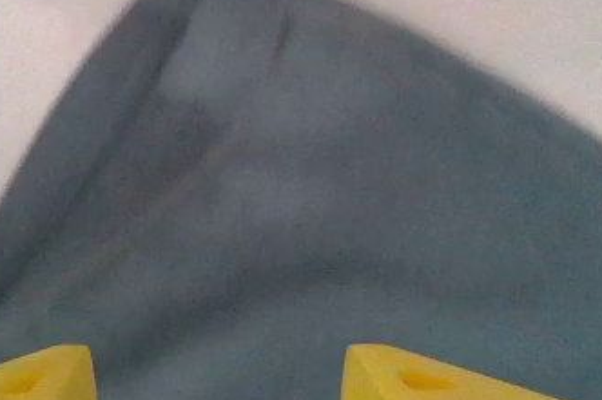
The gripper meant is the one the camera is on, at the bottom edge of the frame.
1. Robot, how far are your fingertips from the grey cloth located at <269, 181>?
about 115 mm
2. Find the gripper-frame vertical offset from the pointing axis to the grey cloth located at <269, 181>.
down 35 mm
